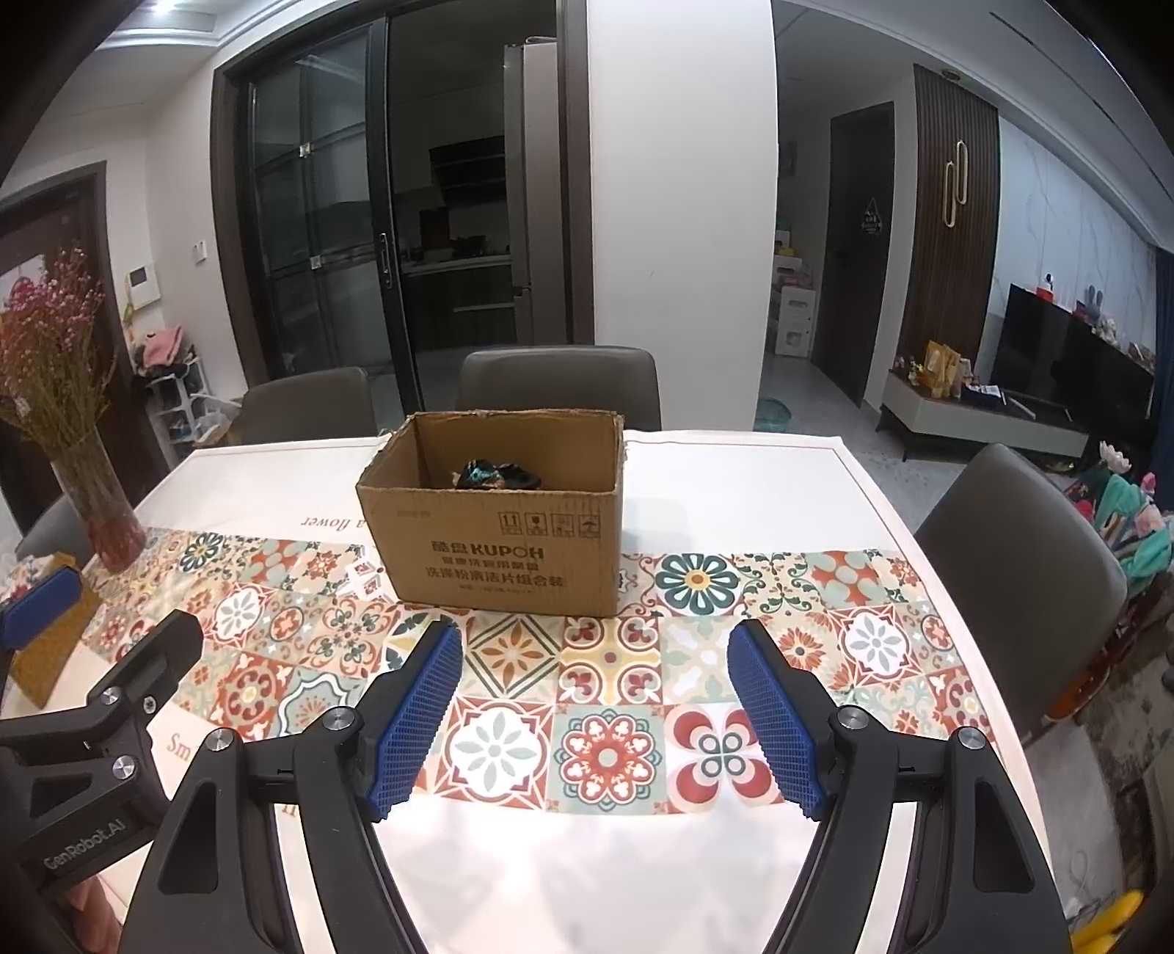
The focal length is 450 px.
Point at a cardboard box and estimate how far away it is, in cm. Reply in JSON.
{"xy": [519, 551], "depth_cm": 38.1}
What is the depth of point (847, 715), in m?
0.072
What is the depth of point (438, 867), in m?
0.237
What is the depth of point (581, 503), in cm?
34.5
